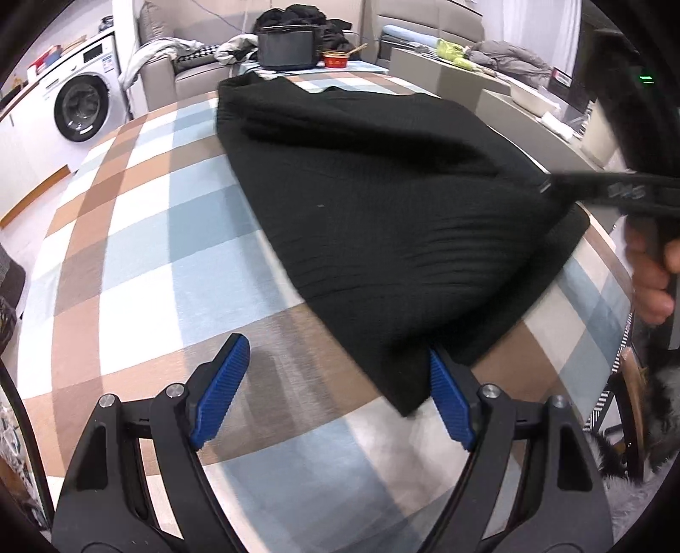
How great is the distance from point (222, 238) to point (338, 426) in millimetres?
164

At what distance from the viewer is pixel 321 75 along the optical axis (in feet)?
1.79

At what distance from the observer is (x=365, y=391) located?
5.49 inches

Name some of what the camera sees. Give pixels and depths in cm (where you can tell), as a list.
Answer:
- red bowl (335, 59): 95.9 cm
- checked tablecloth (140, 238): 19.7 cm
- washing machine (80, 106)
- white basin (531, 93)
- black pot (289, 46): 83.7 cm
- black knit sweater (382, 204): 19.8 cm

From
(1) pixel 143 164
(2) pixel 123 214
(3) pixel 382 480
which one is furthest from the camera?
(1) pixel 143 164

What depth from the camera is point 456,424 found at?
73mm

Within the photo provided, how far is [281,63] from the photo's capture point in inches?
35.51

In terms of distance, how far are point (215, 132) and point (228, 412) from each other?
1.182 ft

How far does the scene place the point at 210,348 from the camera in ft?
0.48

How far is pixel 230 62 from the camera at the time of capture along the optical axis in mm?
1235

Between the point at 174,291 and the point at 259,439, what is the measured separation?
0.12 m

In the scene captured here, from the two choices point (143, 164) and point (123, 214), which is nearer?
point (123, 214)

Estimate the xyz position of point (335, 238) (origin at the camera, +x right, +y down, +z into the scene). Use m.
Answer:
(0.002, -0.021, 0.173)

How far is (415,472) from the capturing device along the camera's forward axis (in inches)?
4.32

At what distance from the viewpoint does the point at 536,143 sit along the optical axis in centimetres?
38.2

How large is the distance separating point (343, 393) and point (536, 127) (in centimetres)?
60.9

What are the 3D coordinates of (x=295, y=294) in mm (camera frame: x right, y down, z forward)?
(-25, 17, 175)

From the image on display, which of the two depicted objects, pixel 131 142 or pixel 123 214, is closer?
pixel 123 214
